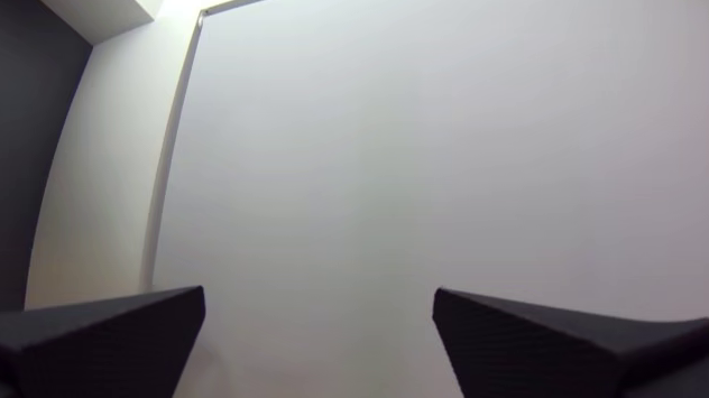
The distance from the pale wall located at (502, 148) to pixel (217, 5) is 892 mm.
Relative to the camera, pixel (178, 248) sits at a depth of 784 mm.
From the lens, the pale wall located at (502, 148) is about 701 mm away.
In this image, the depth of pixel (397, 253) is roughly 686 mm.
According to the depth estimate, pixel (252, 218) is 769 mm from the camera.
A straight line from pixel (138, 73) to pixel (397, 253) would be 921 mm long.
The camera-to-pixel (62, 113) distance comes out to 1012 mm.
